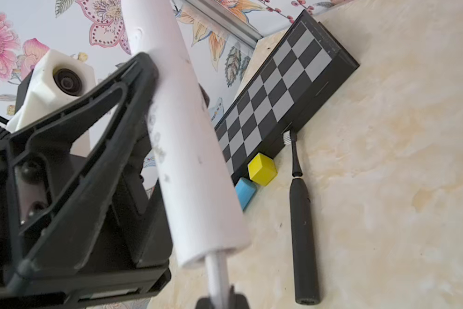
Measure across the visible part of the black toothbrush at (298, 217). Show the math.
Physical size ≈ 21.0 cm
Endpoints: (289, 130), (308, 305)
Apparent size = √((308 − 289)² + (305 − 130)²) = 176 px
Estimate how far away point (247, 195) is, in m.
0.472
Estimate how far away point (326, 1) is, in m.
0.538
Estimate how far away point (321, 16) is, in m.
0.525
